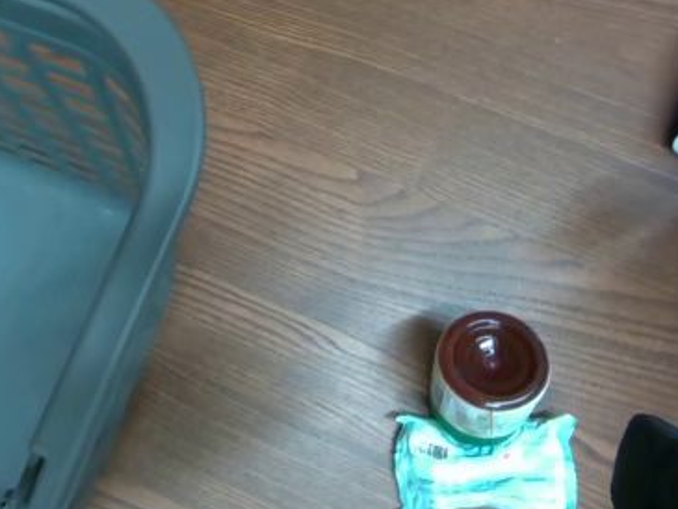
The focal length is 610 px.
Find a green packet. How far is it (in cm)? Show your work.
Location: (511, 476)
Edges: (396, 473), (574, 473)
Span in the image = 574 - 396 = 178 px
True span ~ 11.9 cm
Depth = focal length * true span / span in the image = 610 * 11.9 / 178 = 40.8 cm
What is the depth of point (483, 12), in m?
0.501
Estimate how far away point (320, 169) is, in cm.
48.0
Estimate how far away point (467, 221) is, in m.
0.470
